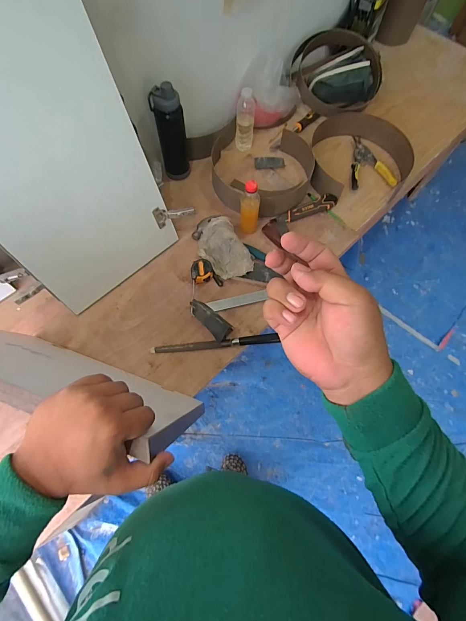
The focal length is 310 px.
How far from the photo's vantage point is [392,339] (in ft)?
4.75

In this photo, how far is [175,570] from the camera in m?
0.24

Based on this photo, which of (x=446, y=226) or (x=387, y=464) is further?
(x=446, y=226)

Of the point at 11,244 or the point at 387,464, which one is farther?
the point at 11,244

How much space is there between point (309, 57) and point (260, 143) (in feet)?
1.61

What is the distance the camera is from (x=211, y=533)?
0.27m

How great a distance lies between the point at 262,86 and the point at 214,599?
1.16 meters

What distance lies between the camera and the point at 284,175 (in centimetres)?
100.7

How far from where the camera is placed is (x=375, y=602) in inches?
7.77

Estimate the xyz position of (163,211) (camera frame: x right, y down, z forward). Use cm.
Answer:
(-18.0, -25.5, 80.1)

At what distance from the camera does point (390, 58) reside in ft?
4.16

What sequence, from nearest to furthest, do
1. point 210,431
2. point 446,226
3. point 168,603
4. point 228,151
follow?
point 168,603 < point 228,151 < point 210,431 < point 446,226

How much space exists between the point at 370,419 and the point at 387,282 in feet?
4.86

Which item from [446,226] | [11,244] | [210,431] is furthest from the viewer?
[446,226]

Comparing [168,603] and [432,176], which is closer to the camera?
[168,603]

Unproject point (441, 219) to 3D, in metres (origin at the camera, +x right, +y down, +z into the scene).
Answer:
(1.169, -0.511, 1.744)

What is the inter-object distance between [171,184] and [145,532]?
0.94 metres

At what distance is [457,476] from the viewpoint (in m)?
0.26

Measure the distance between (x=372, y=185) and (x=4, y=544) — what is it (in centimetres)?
115.1

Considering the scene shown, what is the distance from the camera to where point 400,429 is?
25.5 centimetres

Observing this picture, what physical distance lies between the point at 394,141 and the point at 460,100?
0.42 metres

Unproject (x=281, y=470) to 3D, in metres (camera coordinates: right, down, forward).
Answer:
(0.193, 0.639, 1.237)

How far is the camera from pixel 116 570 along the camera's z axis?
0.847 ft
